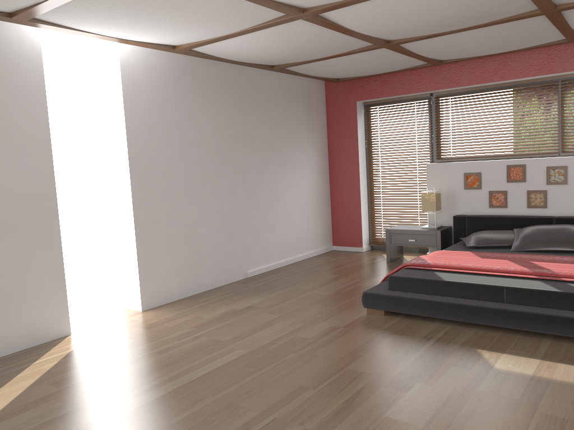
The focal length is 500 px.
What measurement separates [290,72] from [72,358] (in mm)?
3850

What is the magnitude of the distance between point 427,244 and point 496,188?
3.35 ft

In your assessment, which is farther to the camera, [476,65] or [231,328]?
[476,65]

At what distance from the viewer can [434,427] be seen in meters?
2.37

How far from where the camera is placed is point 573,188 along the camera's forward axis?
5.31 meters

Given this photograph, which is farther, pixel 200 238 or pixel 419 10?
pixel 200 238

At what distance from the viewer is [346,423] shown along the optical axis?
8.05 feet

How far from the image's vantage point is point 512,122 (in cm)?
591

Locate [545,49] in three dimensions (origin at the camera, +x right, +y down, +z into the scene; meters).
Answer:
(2.81, -1.80, 5.41)

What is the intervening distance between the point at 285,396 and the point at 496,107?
15.3ft

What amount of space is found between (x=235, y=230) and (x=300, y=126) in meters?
1.86

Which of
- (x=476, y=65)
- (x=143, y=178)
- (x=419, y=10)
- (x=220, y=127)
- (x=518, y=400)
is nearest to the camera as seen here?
(x=518, y=400)

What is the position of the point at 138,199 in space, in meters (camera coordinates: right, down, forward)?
(-1.38, -0.14, 4.60)

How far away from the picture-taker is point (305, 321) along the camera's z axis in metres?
4.09

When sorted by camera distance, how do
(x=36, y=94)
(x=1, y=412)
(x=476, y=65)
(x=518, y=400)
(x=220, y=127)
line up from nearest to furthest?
(x=518, y=400) → (x=1, y=412) → (x=36, y=94) → (x=220, y=127) → (x=476, y=65)

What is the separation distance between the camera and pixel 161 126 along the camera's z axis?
15.7 ft

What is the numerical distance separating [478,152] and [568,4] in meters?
2.54

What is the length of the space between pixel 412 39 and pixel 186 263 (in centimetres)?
307

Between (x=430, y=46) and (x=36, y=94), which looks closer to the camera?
(x=36, y=94)

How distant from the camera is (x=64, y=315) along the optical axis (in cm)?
405

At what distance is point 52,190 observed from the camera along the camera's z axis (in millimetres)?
3952

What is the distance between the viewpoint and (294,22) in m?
3.85

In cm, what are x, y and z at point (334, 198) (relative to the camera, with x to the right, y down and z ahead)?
(70, -24, 722)
